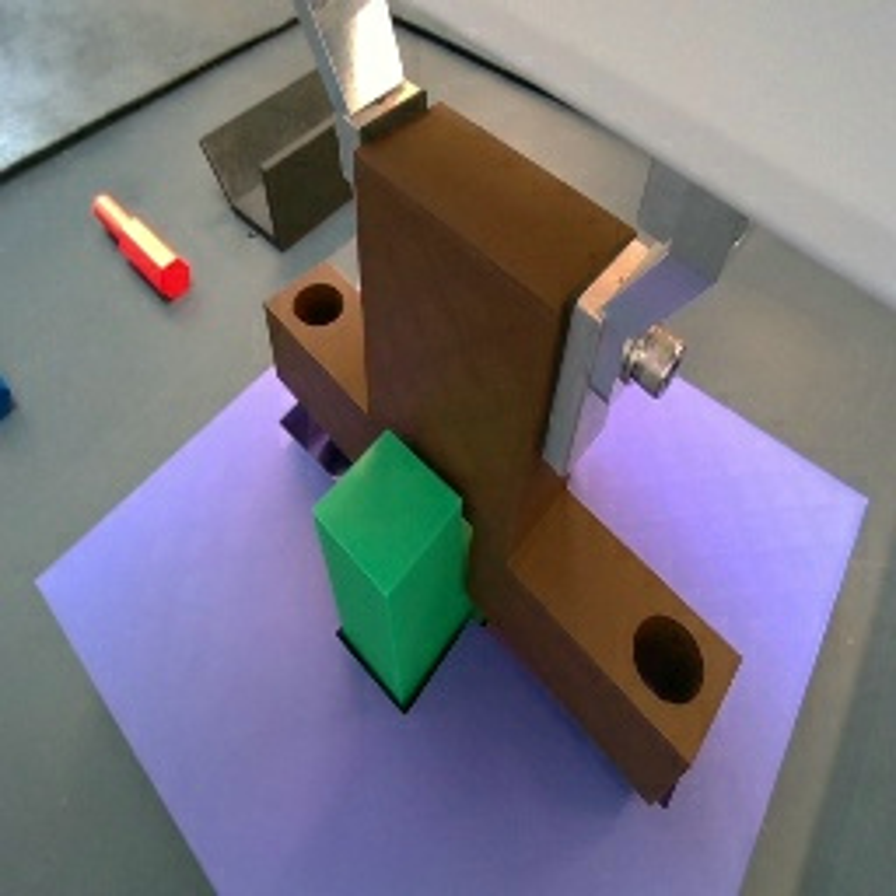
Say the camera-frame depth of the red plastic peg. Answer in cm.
roughly 35.4 centimetres

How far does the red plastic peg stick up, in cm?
roughly 2.1 centimetres

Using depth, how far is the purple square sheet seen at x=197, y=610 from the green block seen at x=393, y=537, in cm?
roughly 9.4 centimetres

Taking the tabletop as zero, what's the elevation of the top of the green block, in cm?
roughly 10.8 centimetres

